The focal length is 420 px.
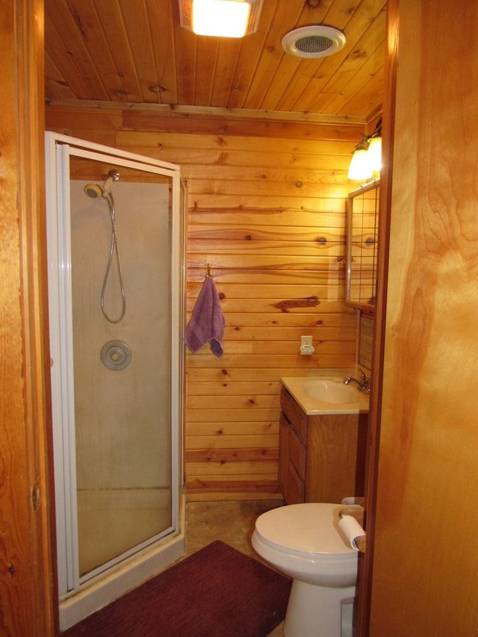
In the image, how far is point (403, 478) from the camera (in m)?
0.83

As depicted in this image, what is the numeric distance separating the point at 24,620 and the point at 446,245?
1.10 m

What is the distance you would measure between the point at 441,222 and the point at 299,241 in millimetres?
1997

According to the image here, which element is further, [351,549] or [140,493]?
[140,493]

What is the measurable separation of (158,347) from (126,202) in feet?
2.67

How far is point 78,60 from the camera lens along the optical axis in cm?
201

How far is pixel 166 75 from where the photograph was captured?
2.15m

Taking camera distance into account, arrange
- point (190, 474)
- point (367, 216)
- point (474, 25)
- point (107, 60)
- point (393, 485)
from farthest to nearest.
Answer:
point (190, 474) > point (367, 216) > point (107, 60) > point (393, 485) > point (474, 25)

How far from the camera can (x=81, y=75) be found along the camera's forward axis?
2.17 m

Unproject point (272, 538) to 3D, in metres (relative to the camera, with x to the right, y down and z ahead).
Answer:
(0.13, 0.85, 1.62)

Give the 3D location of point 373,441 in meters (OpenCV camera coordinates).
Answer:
(0.29, 0.27, 0.92)

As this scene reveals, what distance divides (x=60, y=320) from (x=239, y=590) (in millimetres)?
1524

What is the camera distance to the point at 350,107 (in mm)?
2539

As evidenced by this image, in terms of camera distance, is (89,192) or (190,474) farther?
(190,474)

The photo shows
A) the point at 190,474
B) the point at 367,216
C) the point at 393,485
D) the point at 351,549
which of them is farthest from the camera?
the point at 190,474

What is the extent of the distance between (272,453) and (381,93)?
231 centimetres

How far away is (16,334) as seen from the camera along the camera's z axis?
0.80 metres

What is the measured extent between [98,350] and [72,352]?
0.47 metres

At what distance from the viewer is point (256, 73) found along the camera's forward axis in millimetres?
2115

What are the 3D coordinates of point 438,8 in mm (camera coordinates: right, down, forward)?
(349, -544, 733)

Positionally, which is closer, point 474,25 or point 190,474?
point 474,25

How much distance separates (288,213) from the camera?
2.69m

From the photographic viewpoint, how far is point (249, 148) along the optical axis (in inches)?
103
